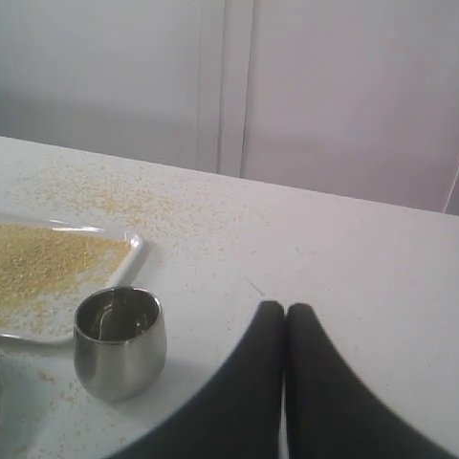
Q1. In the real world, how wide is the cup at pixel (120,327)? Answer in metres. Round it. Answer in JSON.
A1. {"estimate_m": 0.07}

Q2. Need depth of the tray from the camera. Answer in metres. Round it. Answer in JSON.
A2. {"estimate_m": 0.48}

